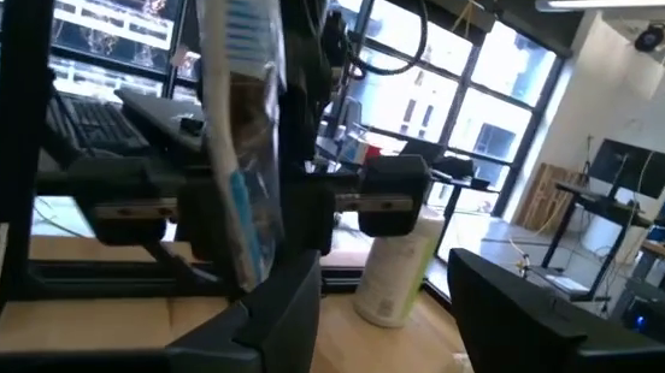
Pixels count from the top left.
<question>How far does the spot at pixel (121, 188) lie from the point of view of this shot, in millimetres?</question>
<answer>194 mm.</answer>
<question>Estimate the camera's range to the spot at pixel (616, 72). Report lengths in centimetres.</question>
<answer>470.0 cm.</answer>
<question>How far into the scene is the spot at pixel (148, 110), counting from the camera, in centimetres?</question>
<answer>111.6 cm.</answer>
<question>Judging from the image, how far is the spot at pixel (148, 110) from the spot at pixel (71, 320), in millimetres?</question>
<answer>748 mm.</answer>
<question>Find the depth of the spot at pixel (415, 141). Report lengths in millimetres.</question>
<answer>3090 mm.</answer>
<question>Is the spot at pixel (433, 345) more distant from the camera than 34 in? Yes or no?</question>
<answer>No.</answer>
